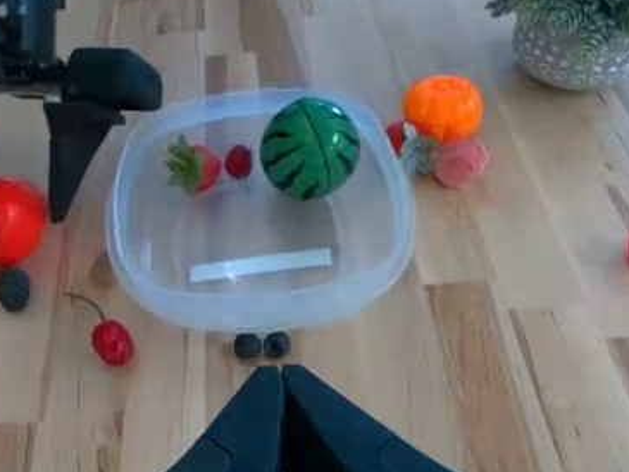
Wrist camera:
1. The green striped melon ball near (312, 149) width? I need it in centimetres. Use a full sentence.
The green striped melon ball near (312, 149) is roughly 6 cm across.
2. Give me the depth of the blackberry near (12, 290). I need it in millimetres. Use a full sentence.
The blackberry near (12, 290) appears at a camera distance of 341 mm.
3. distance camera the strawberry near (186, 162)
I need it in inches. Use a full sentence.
The camera is separated from the strawberry near (186, 162) by 15 in.
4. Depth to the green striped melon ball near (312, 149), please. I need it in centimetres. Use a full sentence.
The estimated depth of the green striped melon ball near (312, 149) from the camera is 33 cm.
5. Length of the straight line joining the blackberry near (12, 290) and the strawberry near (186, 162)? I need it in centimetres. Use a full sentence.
A string stretched from the blackberry near (12, 290) to the strawberry near (186, 162) would measure 14 cm.
